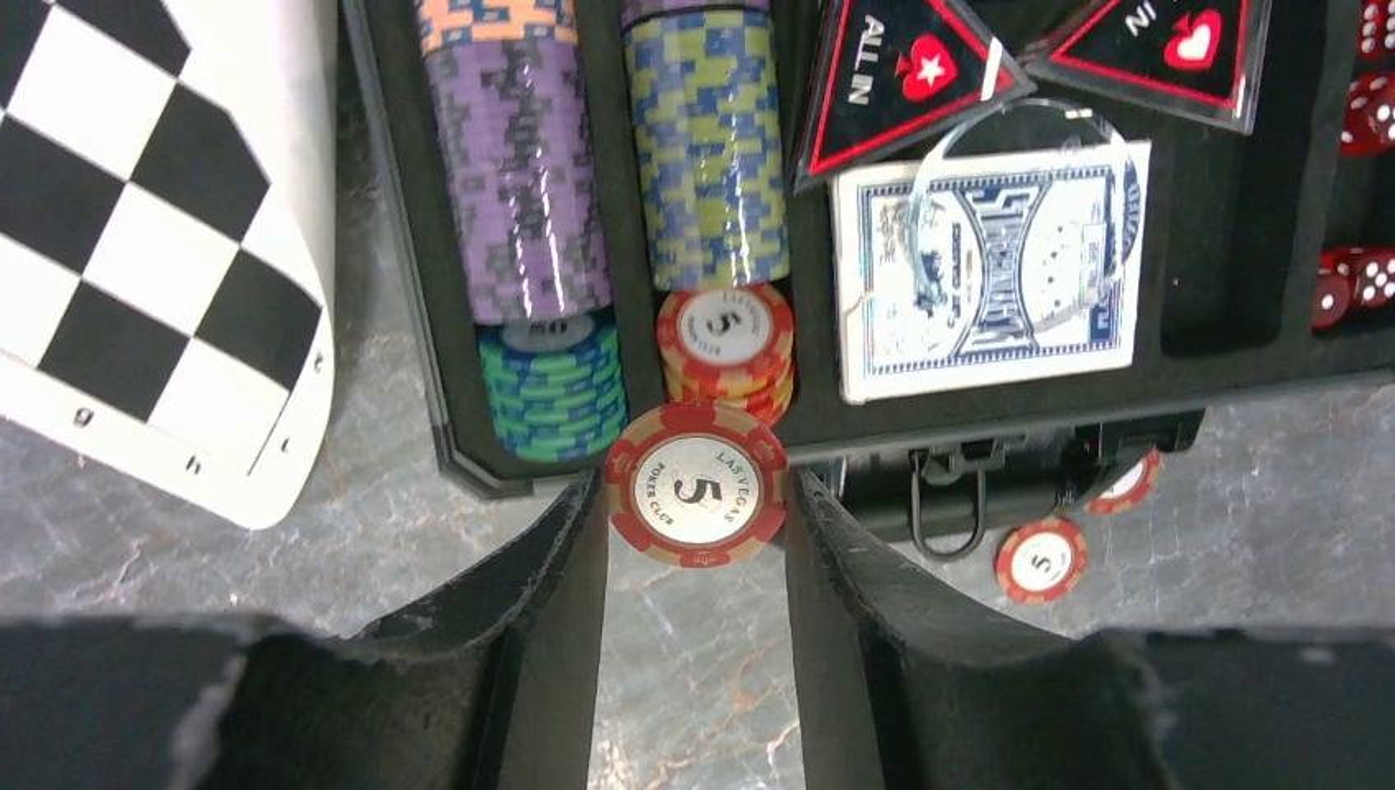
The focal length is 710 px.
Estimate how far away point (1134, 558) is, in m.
0.304
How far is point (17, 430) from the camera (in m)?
0.246
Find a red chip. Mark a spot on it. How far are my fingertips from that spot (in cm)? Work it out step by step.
Where the fingertips would meet: at (699, 486), depth ≈ 14.9 cm
Red chip: at (1043, 552), depth ≈ 29.6 cm
Forward = object depth − fingertip depth = 29.6 − 14.9 = 14.7 cm
Right of the fingertips ≈ 14.2 cm
Down from the fingertips ≈ 4.6 cm
Straight-line distance = √(forward² + right² + down²) = √(14.7² + 14.2² + 4.6²) = 20.9 cm
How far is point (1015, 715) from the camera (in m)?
0.043
